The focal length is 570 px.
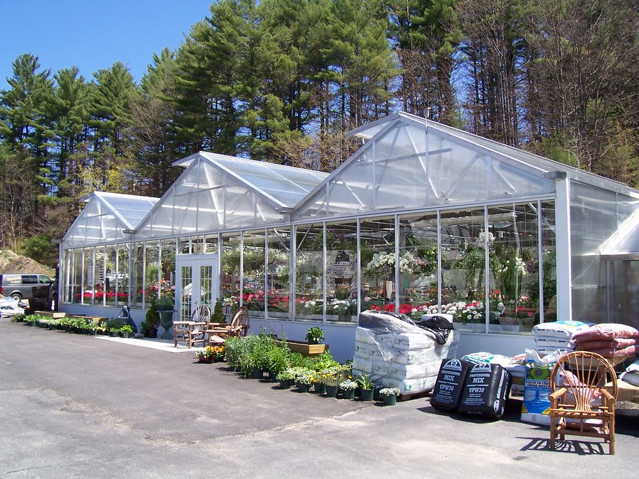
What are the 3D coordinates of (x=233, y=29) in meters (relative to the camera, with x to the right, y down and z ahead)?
(-4.24, -10.39, 27.97)

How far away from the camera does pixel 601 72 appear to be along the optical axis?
67.9ft

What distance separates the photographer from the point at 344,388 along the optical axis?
8.16 meters

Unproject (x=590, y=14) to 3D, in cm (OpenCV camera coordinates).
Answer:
(1013, -841, 2119)

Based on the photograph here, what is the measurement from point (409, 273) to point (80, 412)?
5.95 m

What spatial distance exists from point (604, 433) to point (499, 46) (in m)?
21.7

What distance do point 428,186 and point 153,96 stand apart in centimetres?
2950

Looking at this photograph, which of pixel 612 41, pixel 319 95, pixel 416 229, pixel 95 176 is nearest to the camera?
pixel 416 229

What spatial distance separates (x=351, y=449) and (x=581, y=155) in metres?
17.0

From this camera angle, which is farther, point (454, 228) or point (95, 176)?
point (95, 176)

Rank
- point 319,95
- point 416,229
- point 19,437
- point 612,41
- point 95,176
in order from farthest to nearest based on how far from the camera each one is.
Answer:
point 95,176, point 319,95, point 612,41, point 416,229, point 19,437

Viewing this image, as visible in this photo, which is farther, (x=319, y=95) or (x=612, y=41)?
(x=319, y=95)

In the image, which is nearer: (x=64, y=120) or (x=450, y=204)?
(x=450, y=204)

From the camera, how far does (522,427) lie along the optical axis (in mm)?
6559

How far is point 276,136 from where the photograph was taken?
87.9 ft

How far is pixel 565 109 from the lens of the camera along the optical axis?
2095 centimetres

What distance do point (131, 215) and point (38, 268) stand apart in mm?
22678

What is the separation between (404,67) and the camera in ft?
86.4

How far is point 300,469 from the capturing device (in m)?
5.01

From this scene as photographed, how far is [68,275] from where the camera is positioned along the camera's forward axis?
22125mm

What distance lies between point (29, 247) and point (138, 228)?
2727cm

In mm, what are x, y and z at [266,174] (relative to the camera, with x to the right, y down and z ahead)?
(-1422, -1741, 15148)

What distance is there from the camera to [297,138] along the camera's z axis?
2667 cm
